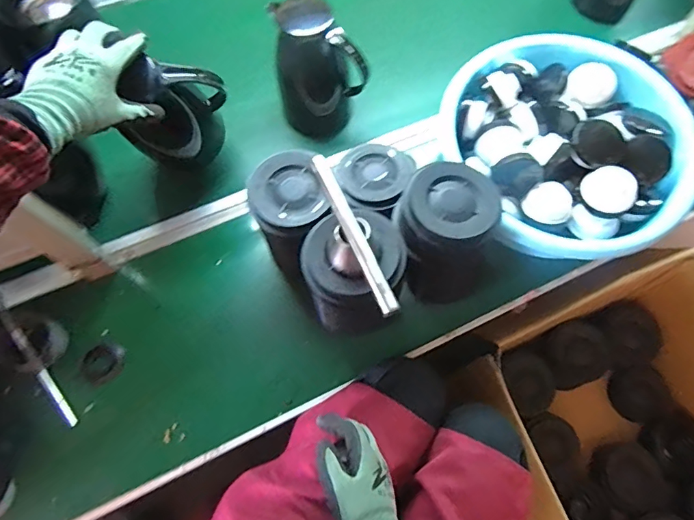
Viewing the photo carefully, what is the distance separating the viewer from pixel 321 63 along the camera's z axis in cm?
77.9

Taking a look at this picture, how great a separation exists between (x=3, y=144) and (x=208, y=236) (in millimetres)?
394

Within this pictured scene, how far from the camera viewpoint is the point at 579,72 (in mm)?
753

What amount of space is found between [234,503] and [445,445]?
0.276 metres

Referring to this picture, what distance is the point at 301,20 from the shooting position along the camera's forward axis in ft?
2.343

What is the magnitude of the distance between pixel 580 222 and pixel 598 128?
174 mm

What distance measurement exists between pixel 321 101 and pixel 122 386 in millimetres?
559

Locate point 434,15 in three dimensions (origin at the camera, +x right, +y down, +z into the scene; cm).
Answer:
(19.2, -53.3, 98.7)

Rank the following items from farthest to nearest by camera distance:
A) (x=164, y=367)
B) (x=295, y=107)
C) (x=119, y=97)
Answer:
1. (x=295, y=107)
2. (x=164, y=367)
3. (x=119, y=97)

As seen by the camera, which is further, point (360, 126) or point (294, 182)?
point (360, 126)

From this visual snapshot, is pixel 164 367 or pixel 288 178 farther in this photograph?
pixel 164 367

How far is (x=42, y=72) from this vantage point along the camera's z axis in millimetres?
484

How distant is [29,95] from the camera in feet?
1.505

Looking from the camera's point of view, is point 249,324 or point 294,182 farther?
point 249,324

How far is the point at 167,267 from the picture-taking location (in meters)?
0.768

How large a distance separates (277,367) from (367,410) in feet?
0.564

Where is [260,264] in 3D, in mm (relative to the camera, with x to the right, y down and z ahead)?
(-141, 7, 784)

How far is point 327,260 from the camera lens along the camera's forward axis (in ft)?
1.892

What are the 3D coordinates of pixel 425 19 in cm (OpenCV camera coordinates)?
(17.3, -52.4, 98.8)

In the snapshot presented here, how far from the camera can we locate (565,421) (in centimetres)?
106.0

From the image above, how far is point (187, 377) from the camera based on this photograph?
712mm

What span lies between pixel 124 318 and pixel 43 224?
6.73 inches

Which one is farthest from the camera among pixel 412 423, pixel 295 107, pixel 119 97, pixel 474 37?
pixel 474 37
